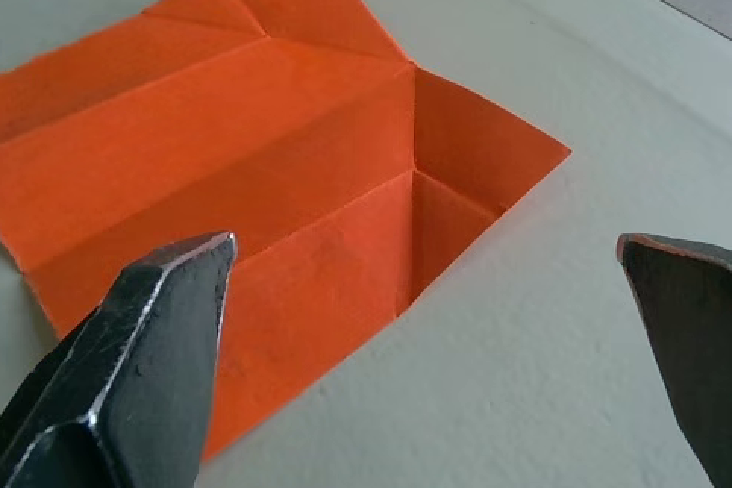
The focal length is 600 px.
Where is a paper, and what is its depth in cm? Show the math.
Pixel: (252, 108)
Edge pixels: (39, 296), (382, 29)
Apparent span = √((382 − 39)² + (296 − 29)²) = 435 px
Actual span ≈ 13.6 cm
Depth = focal length × actual span / apparent span = 600 × 13.6 / 435 = 18.8 cm
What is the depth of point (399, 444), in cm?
13.0
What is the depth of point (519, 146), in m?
0.183
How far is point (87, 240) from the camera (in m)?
0.160
